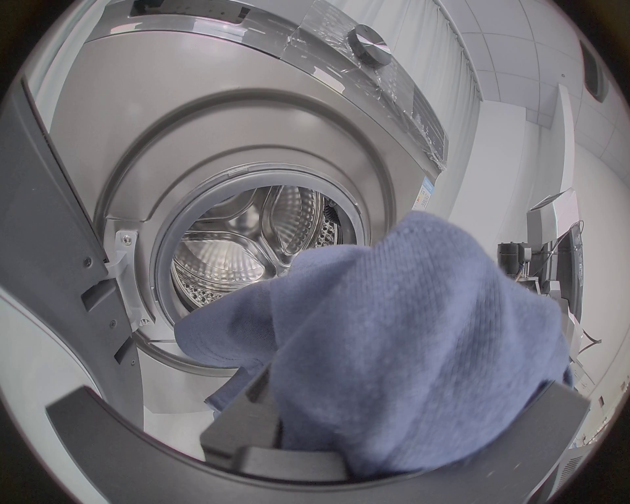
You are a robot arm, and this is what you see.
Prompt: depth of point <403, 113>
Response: It's about 18 cm away.

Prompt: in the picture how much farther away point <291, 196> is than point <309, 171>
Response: Depth difference is 33 cm.

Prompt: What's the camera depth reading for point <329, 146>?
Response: It's about 18 cm away.

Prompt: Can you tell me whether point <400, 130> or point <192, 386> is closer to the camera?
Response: Point <400, 130> is nearer the lens.

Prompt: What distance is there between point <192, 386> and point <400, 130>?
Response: 57 cm

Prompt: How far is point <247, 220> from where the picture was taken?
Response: Approximately 45 cm.

